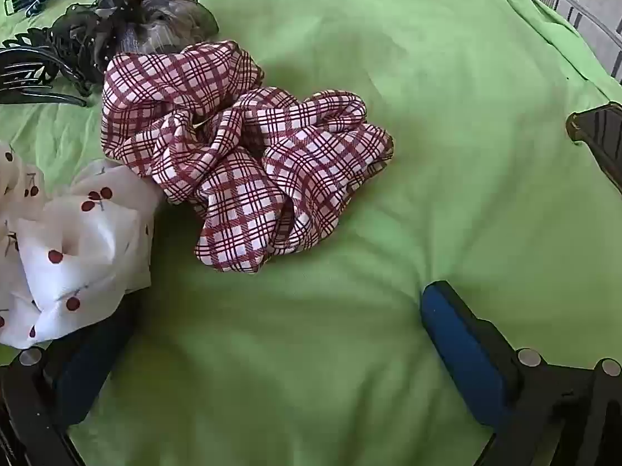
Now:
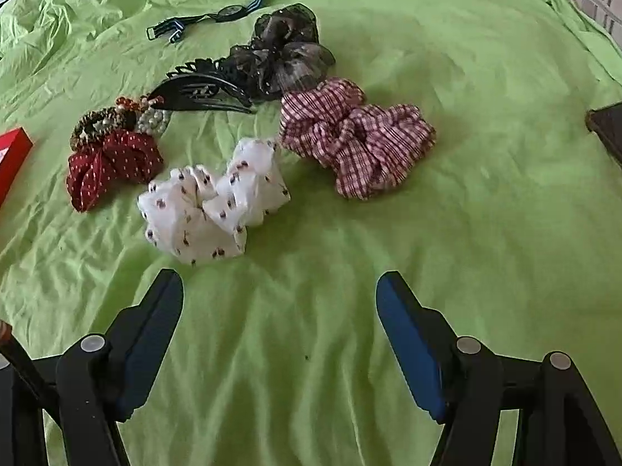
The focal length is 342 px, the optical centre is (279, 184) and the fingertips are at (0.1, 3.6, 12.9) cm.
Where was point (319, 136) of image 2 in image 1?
[171, 138]
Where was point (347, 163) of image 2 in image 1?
[223, 201]
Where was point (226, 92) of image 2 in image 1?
[63, 75]
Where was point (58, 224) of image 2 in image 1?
out of view
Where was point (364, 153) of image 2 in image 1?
[259, 180]
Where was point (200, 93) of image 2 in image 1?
[33, 78]
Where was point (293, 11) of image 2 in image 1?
out of view
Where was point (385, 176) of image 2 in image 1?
[301, 229]
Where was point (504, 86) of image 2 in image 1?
[471, 75]
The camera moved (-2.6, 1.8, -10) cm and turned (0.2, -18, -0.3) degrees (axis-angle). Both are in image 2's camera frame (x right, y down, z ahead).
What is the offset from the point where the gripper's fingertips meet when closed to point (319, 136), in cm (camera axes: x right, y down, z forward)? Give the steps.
In image 1: (171, 138)
Lens distortion: too large to triangulate
Estimated depth ≈ 19.8 cm
Right of the camera = (x − centre x) × depth / focal length = (319 − 279) × 19.8 / 342 = 2.3 cm
Down from the camera = (y − centre y) × depth / focal length = (136 − 184) × 19.8 / 342 = -2.8 cm
Offset = (right, down, depth) − fingertips = (2.3, -2.8, 19.8) − (0.1, 3.6, 12.9) = (2.2, -6.4, 6.9) cm
Between the fingers? no
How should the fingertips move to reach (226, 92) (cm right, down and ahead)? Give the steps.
In image 1: (63, 75)
Lens distortion: too large to triangulate
Estimated depth ≈ 29.4 cm
Right of the camera ≈ -4.7 cm
Down from the camera ≈ -8.2 cm
Offset = (right, down, depth) − fingertips = (-4.7, -8.2, 29.4) − (0.1, 3.6, 12.9) = (-4.8, -11.8, 16.5) cm
Between the fingers? no
